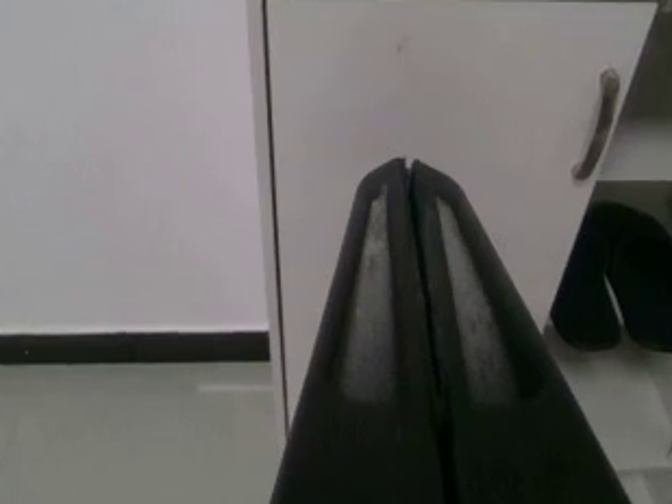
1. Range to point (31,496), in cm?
That's 93.9 cm.
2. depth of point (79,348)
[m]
Somewhere near 1.027 m.
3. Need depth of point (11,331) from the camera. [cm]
Its depth is about 100.8 cm.
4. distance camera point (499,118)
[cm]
It's roughly 45.1 cm from the lens.
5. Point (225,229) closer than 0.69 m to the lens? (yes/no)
no
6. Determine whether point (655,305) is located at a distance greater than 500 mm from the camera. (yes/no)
yes
